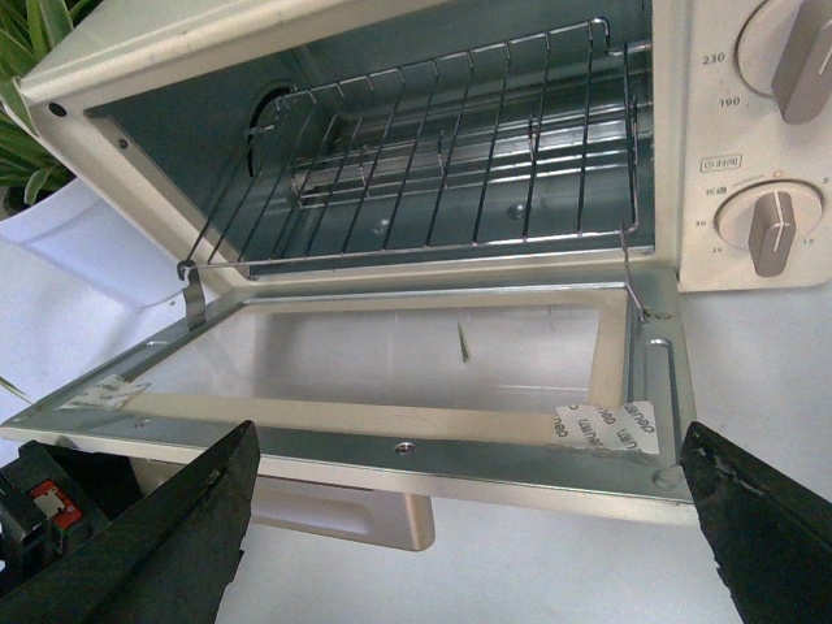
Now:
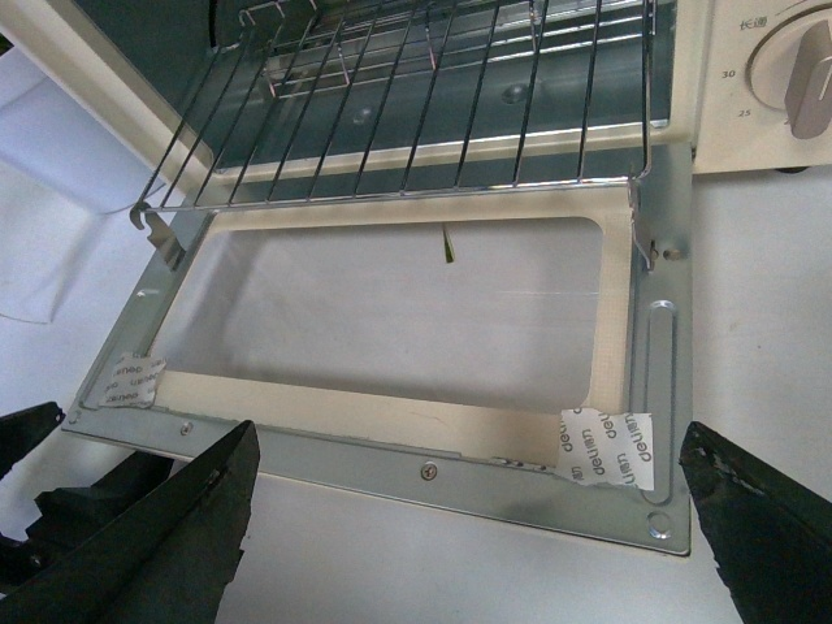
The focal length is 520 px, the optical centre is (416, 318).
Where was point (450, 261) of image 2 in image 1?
[466, 359]
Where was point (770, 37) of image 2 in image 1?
[730, 200]
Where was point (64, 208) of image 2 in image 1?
[99, 301]
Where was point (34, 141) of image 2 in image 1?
[83, 250]
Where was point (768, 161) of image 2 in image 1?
[741, 284]
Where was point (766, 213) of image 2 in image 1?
[744, 321]
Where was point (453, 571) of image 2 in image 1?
out of view
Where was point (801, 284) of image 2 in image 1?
[779, 388]
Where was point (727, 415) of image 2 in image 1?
hidden
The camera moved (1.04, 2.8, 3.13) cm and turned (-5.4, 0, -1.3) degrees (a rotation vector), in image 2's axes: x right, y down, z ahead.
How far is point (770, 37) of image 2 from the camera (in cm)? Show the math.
Same point in image 1: (730, 200)
Lens distortion: small
With the camera's turn undone = (730, 200) rotated by (5.4, 0, 1.3) degrees = (741, 155)
Shift in y = 155 - 37 = 118 px
Pixels from centre = 155 - 318 = -163 px
Depth = (focal length * move down - pixels from centre * move ahead) / shift = (520 * 2.8 - (-163) * 3.13) / 118 = (1456 - (-510.19)) / 118 = 1966.19 / 118 = 16.7 cm
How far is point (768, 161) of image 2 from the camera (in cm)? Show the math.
Same point in image 1: (741, 284)
Lens distortion: small
With the camera's turn undone = (741, 284) rotated by (5.4, 0, 1.3) degrees = (746, 242)
Shift in y = 242 - 161 = 81 px
Pixels from centre = 242 - 318 = -76 px
Depth = (focal length * move down - pixels from centre * move ahead) / shift = (520 * 2.8 - (-76) * 3.13) / 81 = (1456 - (-237.88)) / 81 = 1693.88 / 81 = 20.9 cm
